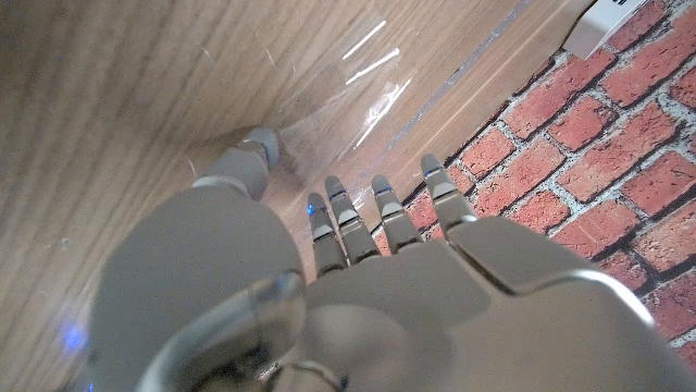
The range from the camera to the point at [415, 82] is eight inches.
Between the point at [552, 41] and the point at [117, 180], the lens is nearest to the point at [117, 180].
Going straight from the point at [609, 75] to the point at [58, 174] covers twenty-seven inches.
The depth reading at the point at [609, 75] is seventeen inches.
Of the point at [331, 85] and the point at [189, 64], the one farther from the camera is the point at [331, 85].
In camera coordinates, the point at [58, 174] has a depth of four inches.
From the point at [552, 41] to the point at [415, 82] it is fourteen inches.
